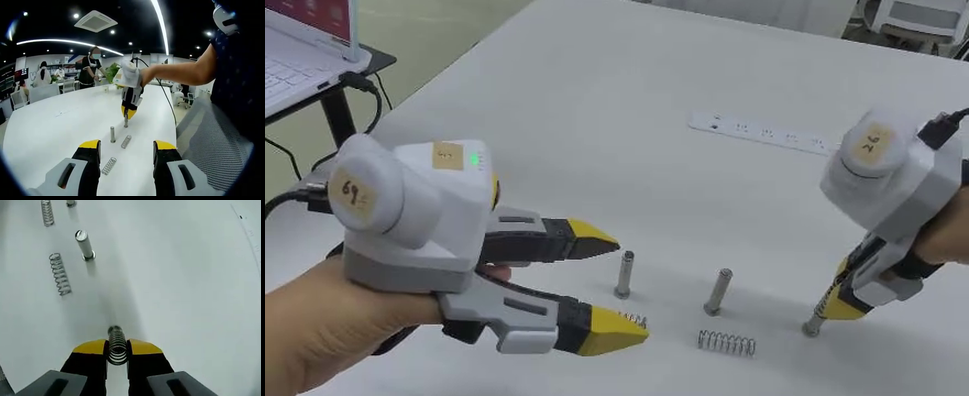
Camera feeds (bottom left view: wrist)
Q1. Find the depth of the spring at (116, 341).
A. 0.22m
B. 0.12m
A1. B. 0.12m

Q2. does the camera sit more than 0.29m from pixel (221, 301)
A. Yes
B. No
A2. B. No

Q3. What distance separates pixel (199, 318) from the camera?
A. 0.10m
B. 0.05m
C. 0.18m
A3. C. 0.18m

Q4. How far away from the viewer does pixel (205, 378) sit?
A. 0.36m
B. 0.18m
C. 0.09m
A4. B. 0.18m

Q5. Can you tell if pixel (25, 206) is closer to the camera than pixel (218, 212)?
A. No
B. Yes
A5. B. Yes

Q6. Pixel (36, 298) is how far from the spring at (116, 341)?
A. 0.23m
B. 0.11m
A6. B. 0.11m

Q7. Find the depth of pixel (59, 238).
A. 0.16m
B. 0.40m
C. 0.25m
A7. A. 0.16m

